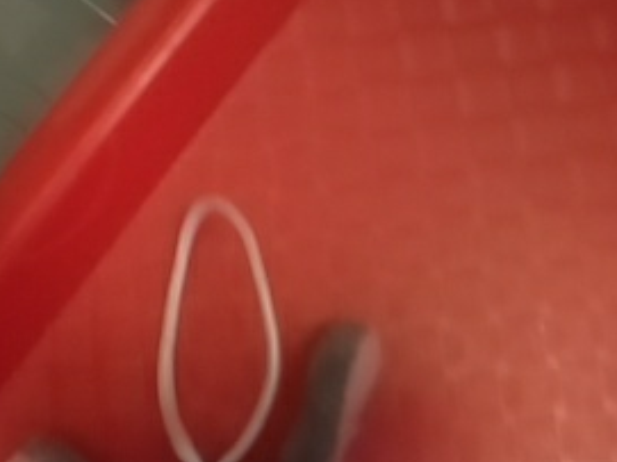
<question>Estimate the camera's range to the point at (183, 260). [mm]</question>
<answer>125 mm.</answer>
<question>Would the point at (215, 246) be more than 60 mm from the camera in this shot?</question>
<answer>Yes.</answer>
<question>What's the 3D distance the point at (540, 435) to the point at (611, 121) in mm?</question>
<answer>54 mm.</answer>
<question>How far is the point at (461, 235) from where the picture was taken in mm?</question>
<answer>128 mm.</answer>
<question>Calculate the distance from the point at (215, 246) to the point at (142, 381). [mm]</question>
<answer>26 mm.</answer>
